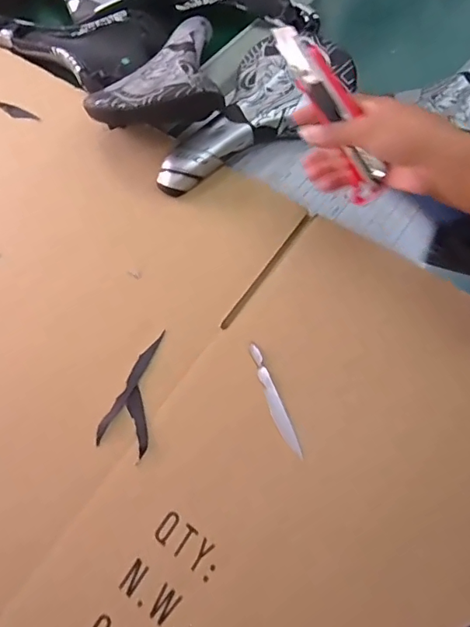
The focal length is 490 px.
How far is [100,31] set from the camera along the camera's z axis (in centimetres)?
57.1

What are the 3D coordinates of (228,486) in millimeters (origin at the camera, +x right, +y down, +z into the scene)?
(-5, 120, 370)

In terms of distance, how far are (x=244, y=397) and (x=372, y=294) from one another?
5.57 inches

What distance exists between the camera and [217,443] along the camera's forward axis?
0.38 meters

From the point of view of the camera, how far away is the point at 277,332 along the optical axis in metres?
0.41

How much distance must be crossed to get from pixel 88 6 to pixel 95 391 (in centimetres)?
50.1

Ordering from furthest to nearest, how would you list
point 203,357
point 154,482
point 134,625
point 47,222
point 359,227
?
1. point 359,227
2. point 47,222
3. point 203,357
4. point 154,482
5. point 134,625

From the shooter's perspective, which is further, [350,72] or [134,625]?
[350,72]

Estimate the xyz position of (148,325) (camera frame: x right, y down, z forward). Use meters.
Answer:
(-0.072, 0.009, 0.416)

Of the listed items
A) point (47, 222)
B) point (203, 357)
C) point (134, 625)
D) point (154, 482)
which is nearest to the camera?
point (134, 625)

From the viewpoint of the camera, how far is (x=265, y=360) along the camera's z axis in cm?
40.6

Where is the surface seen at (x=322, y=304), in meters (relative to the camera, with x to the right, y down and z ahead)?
(0.075, -0.009, 0.423)

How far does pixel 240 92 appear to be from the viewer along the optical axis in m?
0.52

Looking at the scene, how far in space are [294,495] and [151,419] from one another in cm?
11.7

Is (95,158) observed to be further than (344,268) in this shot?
Yes

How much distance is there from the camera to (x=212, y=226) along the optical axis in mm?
451

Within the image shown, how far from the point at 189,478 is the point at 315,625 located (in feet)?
0.38

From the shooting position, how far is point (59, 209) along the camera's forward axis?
470 millimetres

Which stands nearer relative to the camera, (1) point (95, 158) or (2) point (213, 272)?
(2) point (213, 272)

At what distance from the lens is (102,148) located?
0.50 m

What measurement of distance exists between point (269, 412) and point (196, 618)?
0.443 feet

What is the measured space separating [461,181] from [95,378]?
12.20 inches

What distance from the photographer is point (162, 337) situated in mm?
413
